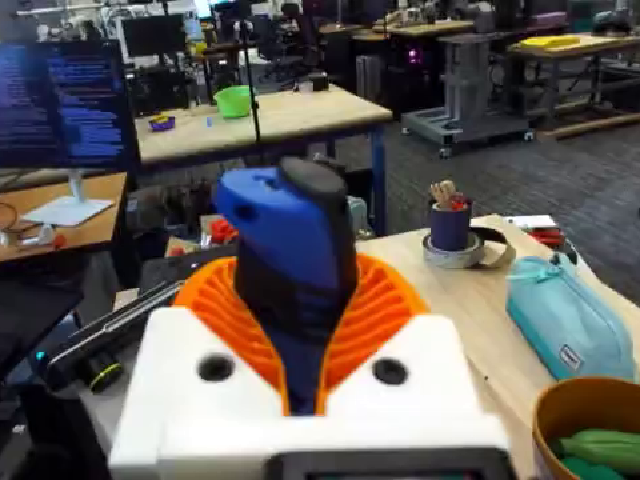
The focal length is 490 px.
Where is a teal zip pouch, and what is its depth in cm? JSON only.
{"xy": [568, 327], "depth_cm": 57.8}
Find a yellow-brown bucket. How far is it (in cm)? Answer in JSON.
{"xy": [602, 392], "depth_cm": 46.6}
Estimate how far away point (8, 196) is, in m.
1.46
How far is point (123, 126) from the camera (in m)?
1.19
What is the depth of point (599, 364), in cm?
54.3
